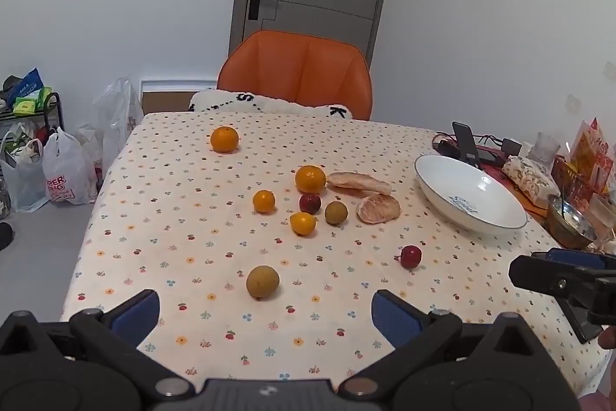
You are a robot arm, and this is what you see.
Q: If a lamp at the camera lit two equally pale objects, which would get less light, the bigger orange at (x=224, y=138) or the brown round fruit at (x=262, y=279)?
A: the bigger orange
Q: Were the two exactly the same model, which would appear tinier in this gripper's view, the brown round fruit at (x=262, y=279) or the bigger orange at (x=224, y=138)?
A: the bigger orange
